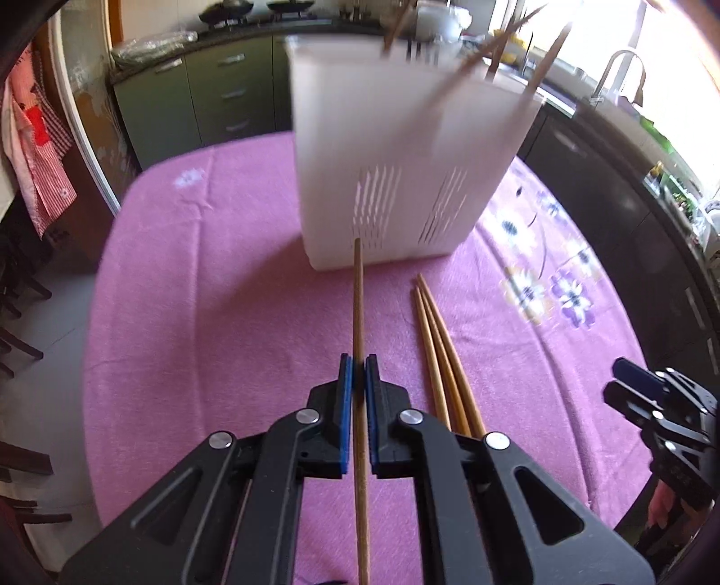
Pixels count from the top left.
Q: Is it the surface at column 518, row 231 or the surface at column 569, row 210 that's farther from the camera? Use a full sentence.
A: When the surface at column 518, row 231 and the surface at column 569, row 210 are compared by camera distance, the farther is the surface at column 569, row 210.
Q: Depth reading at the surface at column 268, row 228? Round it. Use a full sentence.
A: The depth at the surface at column 268, row 228 is 23 centimetres.
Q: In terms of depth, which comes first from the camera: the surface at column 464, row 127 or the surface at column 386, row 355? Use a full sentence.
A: When the surface at column 464, row 127 and the surface at column 386, row 355 are compared by distance to the camera, the closer is the surface at column 464, row 127.
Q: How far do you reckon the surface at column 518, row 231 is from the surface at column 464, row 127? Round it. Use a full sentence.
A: The estimated distance from the surface at column 464, row 127 to the surface at column 518, row 231 is 20 centimetres.
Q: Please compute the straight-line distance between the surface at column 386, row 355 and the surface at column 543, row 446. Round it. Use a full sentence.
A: A straight line from the surface at column 386, row 355 to the surface at column 543, row 446 would be 15 centimetres long.
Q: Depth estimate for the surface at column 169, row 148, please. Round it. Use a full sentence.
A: In camera coordinates, the surface at column 169, row 148 has a depth of 116 centimetres.
